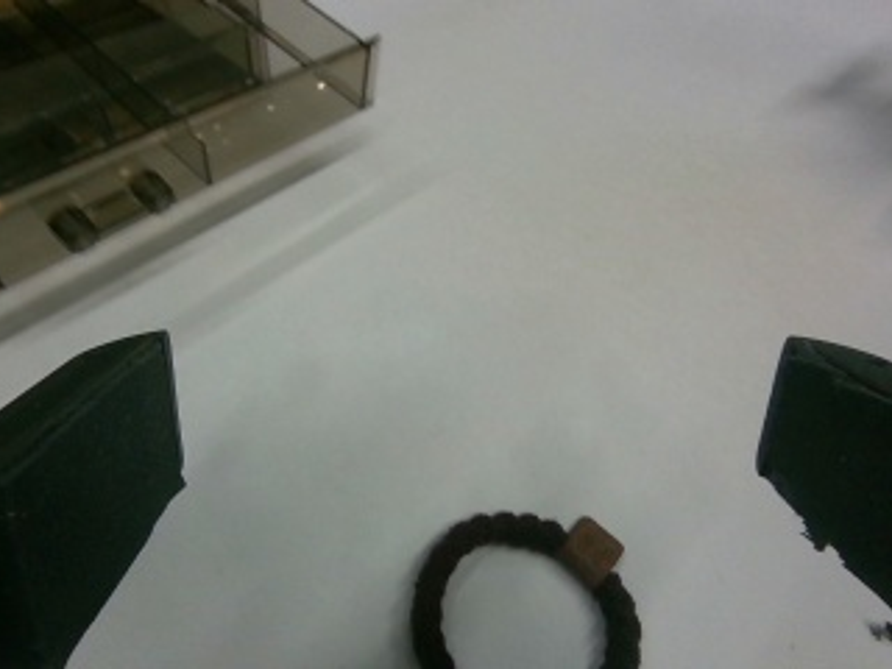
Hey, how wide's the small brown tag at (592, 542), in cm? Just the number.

1.5

